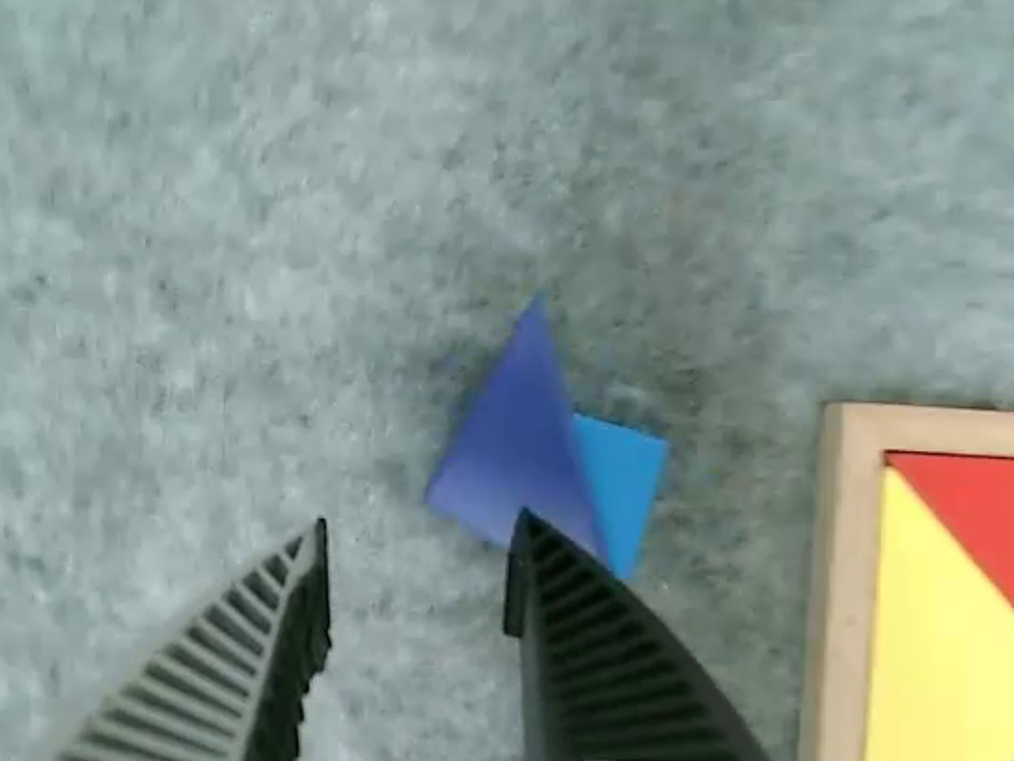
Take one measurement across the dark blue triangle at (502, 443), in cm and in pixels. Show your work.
Real size: about 2.7 cm
Opposite edges: (444, 458), (571, 427)
Size in the image = sqrt((571 - 444)^2 + (458 - 427)^2) = 131 px
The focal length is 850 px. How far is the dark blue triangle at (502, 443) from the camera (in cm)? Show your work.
Distance from the camera = focal length * real size / size in the image = 850 * 2.7 / 131 = 17.5 cm
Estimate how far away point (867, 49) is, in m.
0.190
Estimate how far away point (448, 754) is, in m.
0.186
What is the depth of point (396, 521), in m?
0.185
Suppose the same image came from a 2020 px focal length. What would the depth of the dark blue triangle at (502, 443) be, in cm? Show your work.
Distance from the camera = focal length * real size / size in the image = 2020 * 2.7 / 131 = 41.6 cm
